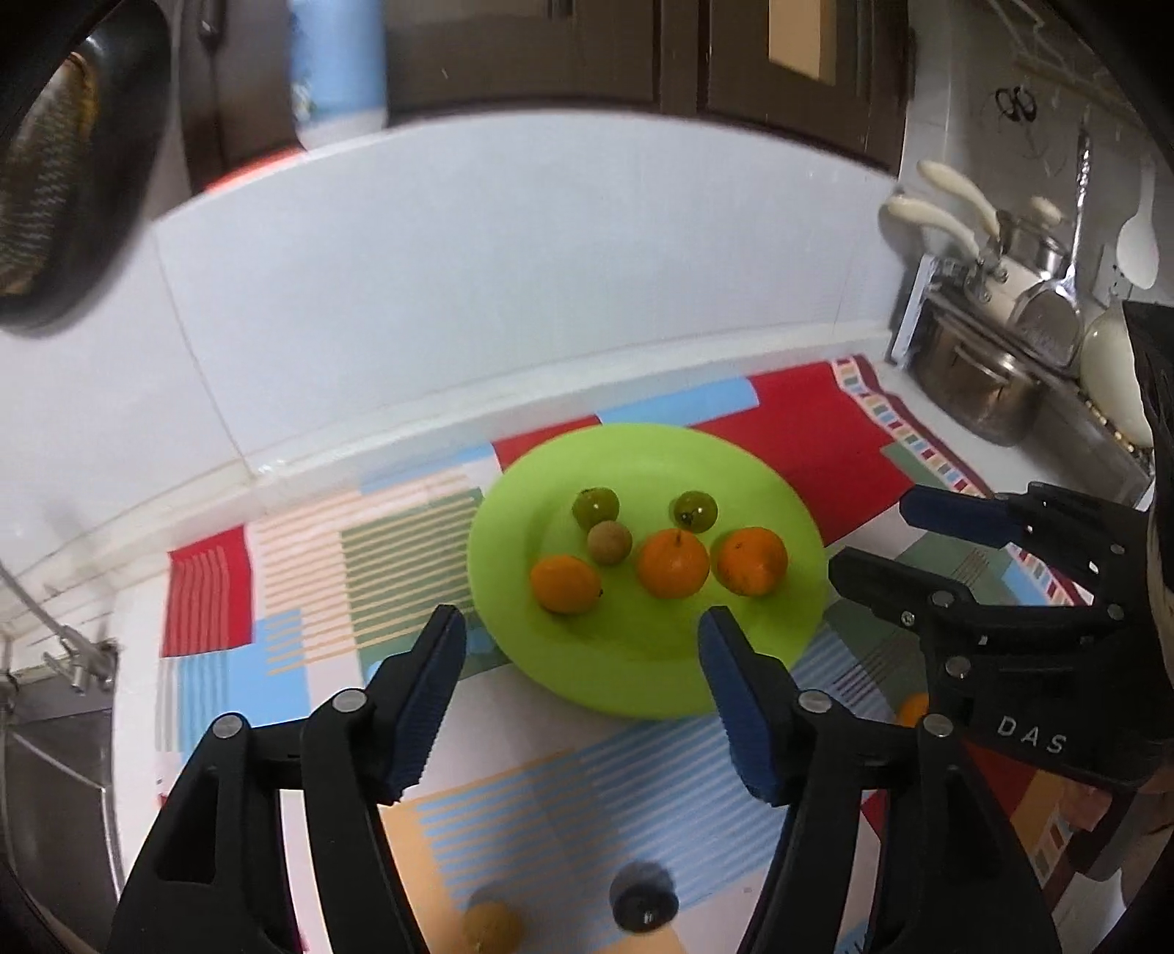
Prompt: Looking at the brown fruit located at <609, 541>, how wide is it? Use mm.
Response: 26 millimeters

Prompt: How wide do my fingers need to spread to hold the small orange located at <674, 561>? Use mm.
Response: 39 millimeters

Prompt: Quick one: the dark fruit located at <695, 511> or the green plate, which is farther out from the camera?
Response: The dark fruit

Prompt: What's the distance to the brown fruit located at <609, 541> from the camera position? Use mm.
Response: 252 millimeters

